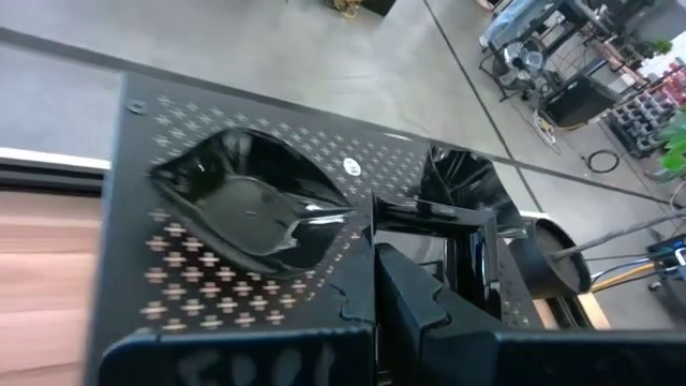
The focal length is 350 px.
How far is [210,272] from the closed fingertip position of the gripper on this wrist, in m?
0.104

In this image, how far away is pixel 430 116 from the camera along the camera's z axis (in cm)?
258.1

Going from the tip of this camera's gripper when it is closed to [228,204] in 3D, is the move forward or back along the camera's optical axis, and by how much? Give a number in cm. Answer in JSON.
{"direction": "forward", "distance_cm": 7.9}

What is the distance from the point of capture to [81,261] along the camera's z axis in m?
0.276

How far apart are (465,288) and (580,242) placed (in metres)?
3.255

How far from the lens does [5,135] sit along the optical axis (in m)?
1.047

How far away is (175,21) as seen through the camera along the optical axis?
170.3 centimetres

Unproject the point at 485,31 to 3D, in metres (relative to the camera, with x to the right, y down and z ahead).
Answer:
(1.830, -2.165, 4.535)

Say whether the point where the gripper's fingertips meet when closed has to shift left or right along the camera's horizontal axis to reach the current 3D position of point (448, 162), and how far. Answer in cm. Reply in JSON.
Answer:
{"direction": "right", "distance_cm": 8.3}

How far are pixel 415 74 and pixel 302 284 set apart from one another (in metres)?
2.873

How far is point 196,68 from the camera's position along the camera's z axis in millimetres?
1616

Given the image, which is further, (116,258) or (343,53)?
(343,53)

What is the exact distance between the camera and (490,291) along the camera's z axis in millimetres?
119

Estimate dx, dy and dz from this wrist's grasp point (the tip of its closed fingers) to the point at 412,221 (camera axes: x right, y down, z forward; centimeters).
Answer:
(1.3, -1.0, 1.1)

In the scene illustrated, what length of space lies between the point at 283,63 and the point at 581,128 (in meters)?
4.263

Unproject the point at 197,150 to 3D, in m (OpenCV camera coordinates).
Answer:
(-0.080, -0.025, 0.187)

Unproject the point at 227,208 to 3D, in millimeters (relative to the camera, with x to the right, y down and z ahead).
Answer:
(-64, 7, 187)

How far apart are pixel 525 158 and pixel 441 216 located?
11.099ft

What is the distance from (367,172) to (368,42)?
8.773 ft

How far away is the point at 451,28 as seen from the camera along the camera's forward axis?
154.59 inches

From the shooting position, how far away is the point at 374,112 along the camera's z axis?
87.11 inches

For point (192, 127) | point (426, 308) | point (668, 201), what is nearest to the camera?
point (426, 308)

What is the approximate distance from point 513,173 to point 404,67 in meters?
1.238

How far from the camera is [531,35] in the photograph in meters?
3.767

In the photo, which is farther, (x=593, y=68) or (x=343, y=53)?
(x=593, y=68)

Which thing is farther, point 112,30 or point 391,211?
point 112,30

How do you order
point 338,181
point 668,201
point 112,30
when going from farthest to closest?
point 668,201 > point 112,30 > point 338,181
